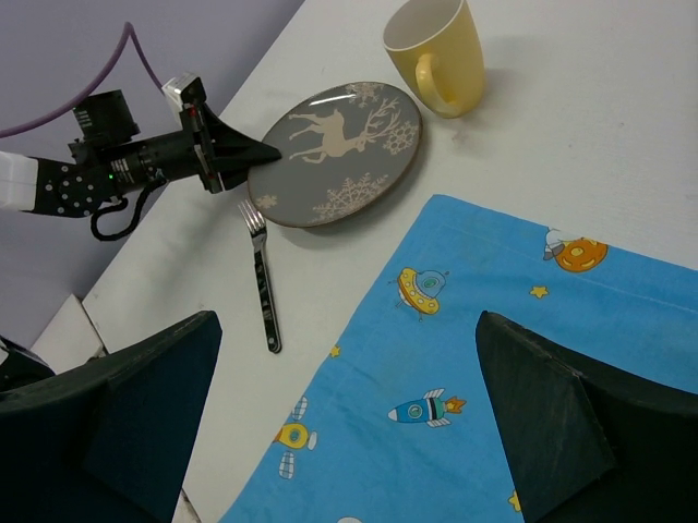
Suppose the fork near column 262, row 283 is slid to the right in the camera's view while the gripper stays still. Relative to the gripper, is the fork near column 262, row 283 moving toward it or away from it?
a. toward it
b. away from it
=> a. toward it
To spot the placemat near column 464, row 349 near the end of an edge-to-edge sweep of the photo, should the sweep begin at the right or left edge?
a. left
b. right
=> a. left
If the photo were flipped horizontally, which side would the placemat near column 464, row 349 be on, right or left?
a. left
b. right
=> a. left
